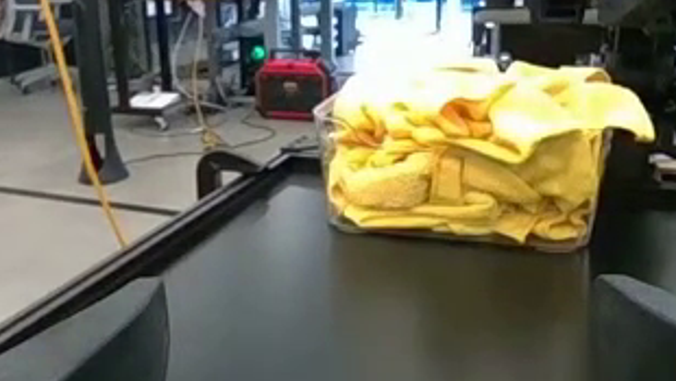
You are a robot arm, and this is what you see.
What distance is the spot at pixel <602, 194> from the camera at?
A: 0.7 m
B: 0.3 m
A: 0.7 m
Distance of the spot at pixel <500, 164> from the lens?
A: 0.6 m
B: 0.3 m
A: 0.6 m
How far does the spot at pixel <68, 140> lie from the point of view of this shot?
A: 2.2 m
B: 4.3 m
C: 8.3 m
B: 4.3 m
which is deeper the spot at pixel <118, 216> or the spot at pixel <121, 70>
A: the spot at pixel <121, 70>
B: the spot at pixel <118, 216>
A: the spot at pixel <121, 70>
Estimate how far from the lens the spot at pixel <86, 295> is.
A: 0.5 m
B: 0.2 m
A: 0.5 m
